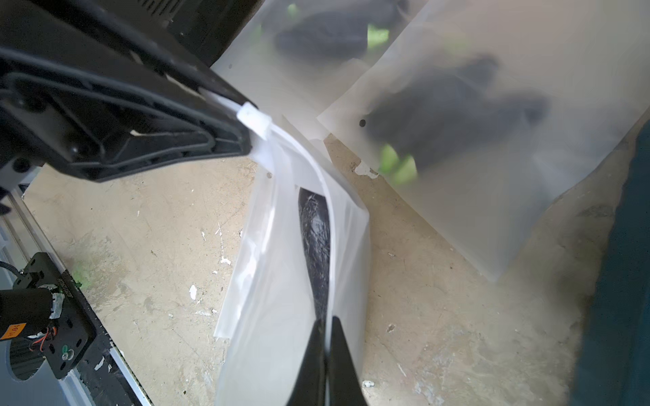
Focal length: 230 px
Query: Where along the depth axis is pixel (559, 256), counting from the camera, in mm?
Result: 217 millimeters
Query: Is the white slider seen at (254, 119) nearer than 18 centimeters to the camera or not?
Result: Yes
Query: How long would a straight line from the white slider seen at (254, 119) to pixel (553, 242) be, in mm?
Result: 290 millimeters
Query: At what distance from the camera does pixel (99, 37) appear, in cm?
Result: 8.1 centimeters
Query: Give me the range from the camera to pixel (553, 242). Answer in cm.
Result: 22.0 centimeters
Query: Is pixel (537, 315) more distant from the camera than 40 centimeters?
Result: No
